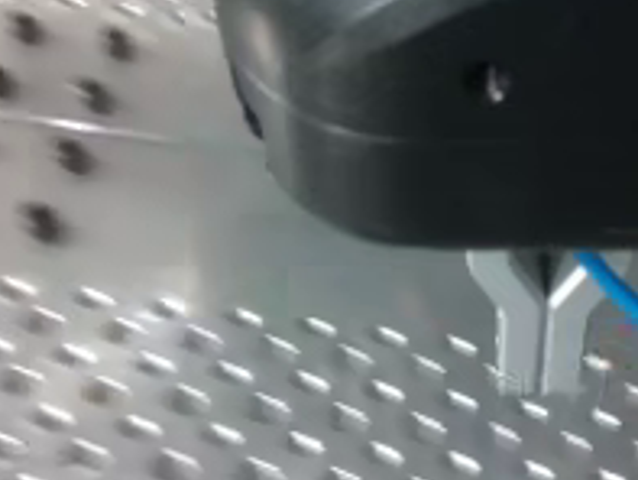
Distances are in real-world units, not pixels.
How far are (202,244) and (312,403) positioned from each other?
6.5cm

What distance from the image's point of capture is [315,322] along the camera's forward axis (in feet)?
0.913

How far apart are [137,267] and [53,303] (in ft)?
0.082

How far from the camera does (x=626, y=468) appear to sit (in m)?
0.249

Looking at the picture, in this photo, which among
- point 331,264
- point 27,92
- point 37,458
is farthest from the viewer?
point 27,92

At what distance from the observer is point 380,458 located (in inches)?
9.73

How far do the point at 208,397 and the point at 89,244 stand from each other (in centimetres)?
6.4

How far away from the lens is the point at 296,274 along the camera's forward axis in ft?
0.955

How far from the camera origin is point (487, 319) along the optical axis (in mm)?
284

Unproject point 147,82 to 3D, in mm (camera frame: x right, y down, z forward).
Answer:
(-57, -52, 350)

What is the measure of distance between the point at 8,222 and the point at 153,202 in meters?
0.040

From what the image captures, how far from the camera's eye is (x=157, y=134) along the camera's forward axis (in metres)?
0.331

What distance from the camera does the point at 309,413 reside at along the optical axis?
25.6cm

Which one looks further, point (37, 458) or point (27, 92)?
point (27, 92)

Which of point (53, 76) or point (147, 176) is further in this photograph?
point (53, 76)

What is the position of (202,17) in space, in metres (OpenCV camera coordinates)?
(-0.042, -0.081, 0.382)

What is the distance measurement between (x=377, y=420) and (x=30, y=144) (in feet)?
0.468

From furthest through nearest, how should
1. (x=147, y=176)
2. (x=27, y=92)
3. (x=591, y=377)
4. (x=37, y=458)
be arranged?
1. (x=27, y=92)
2. (x=147, y=176)
3. (x=591, y=377)
4. (x=37, y=458)

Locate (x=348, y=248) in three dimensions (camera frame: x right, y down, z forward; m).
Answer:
(0.009, 0.002, 0.301)

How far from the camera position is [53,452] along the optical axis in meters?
0.243

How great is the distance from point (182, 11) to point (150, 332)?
155 mm

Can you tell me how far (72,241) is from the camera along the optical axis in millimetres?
293

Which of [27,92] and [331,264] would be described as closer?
[331,264]
